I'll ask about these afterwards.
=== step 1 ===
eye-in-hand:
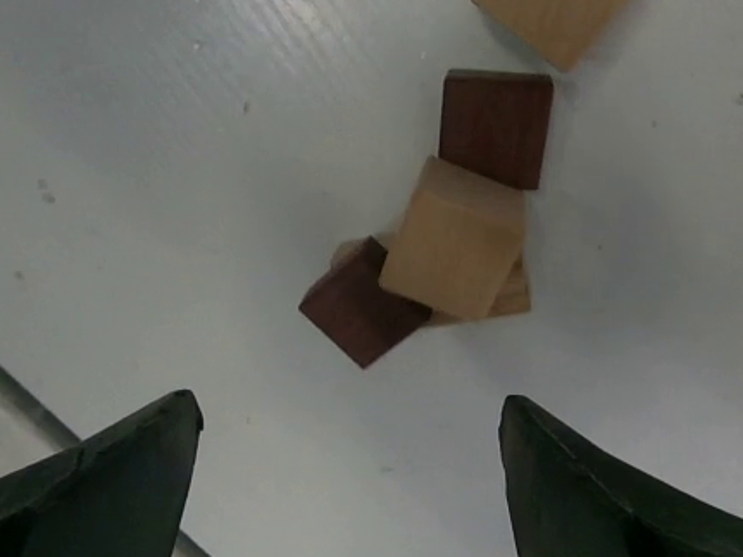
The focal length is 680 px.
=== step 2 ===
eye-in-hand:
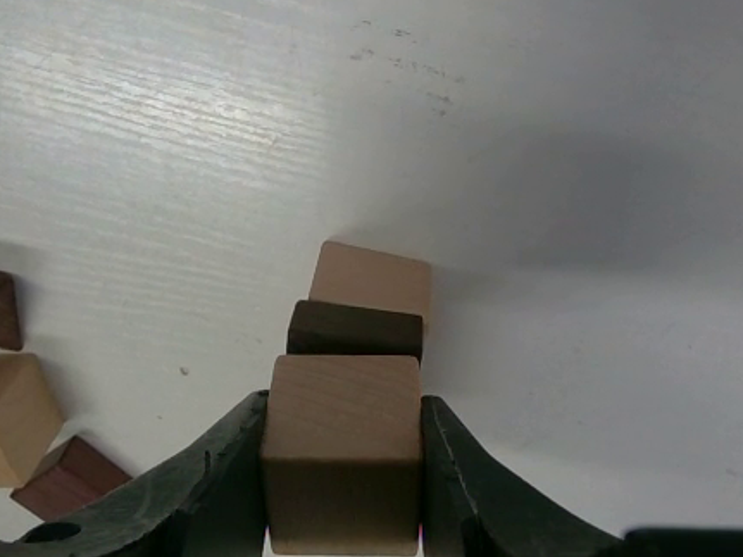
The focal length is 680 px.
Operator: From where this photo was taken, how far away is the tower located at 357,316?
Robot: 15.4 cm
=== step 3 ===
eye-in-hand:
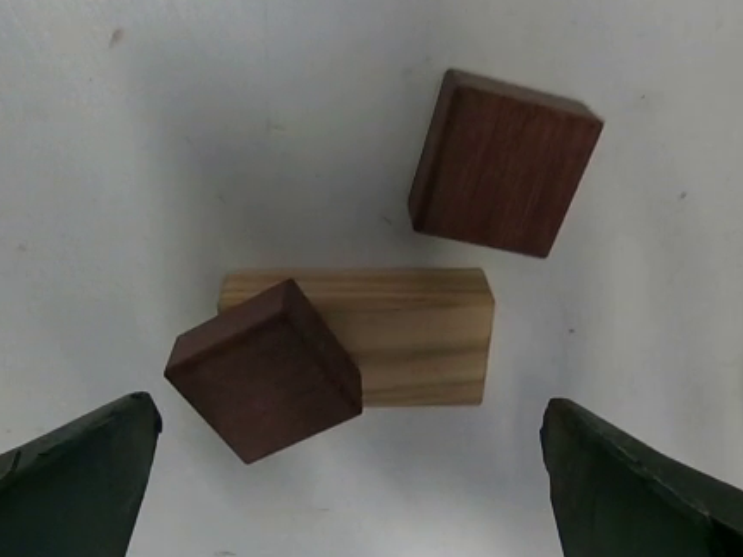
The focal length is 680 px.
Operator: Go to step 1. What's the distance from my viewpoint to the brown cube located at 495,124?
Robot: 18.6 cm
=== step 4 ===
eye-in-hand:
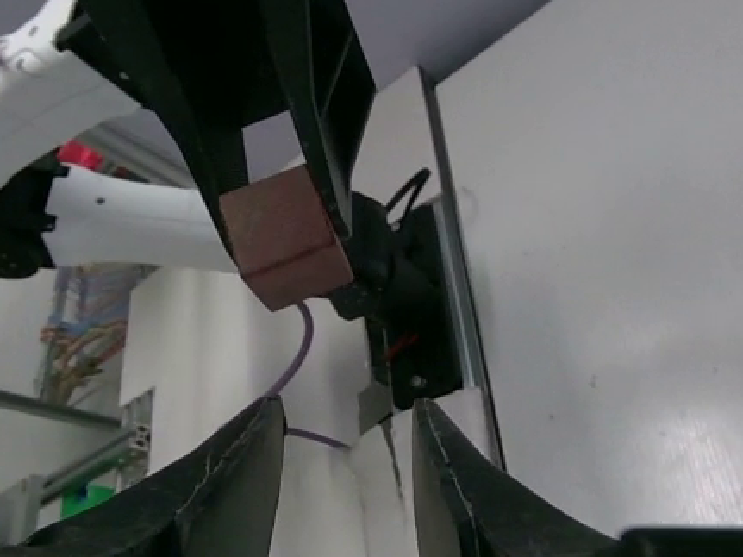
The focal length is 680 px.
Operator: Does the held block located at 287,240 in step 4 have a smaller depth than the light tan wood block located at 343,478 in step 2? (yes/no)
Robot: No
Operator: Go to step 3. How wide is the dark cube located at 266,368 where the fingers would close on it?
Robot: 3.1 cm
